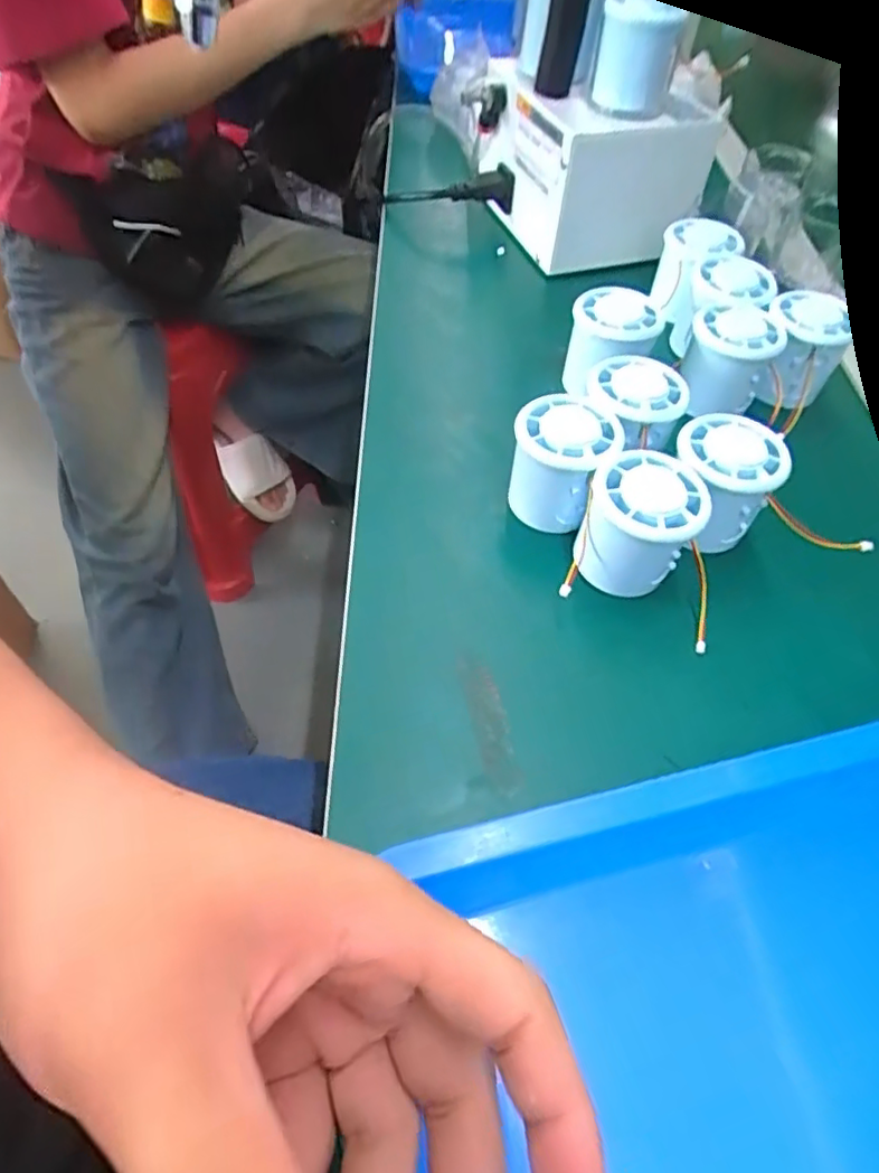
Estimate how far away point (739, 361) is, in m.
0.42
